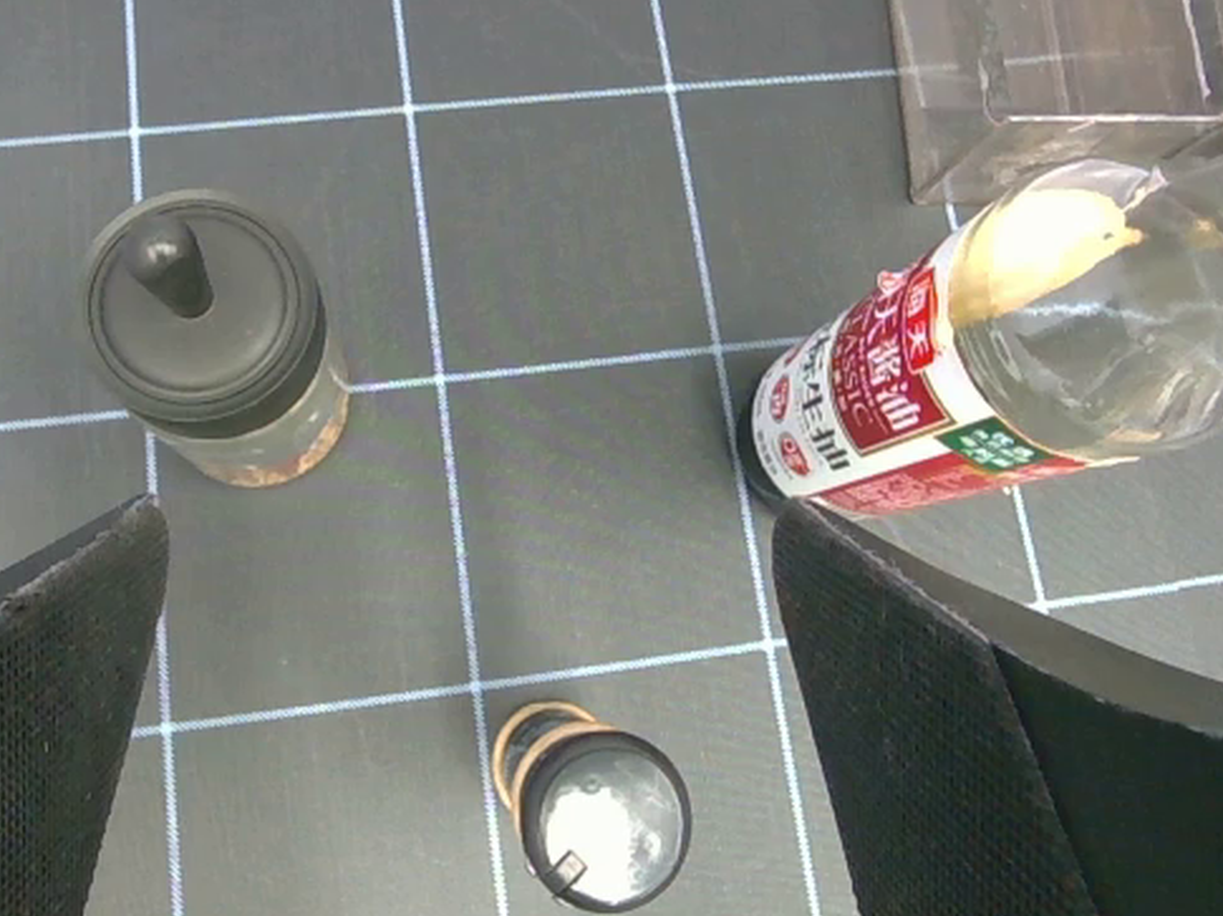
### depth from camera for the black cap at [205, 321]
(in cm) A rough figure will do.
~24 cm.

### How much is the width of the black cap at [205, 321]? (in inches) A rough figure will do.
~2 in.

